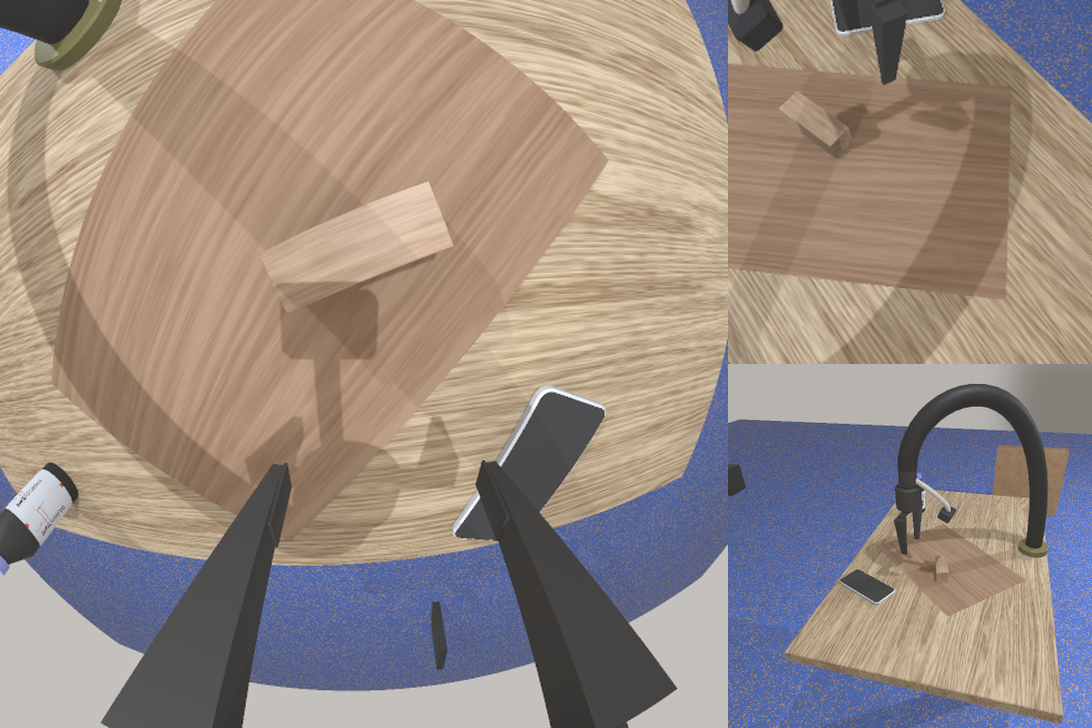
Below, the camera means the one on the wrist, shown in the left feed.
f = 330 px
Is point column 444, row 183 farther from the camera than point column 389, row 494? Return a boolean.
False
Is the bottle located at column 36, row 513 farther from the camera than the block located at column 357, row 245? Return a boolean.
True
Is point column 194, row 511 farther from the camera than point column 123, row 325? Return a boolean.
True
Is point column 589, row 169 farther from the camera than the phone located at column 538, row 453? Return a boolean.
False
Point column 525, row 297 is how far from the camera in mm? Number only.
184
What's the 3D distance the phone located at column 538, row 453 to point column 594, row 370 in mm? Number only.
76
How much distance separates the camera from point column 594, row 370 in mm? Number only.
204
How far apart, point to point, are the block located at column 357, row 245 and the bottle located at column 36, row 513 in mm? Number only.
401
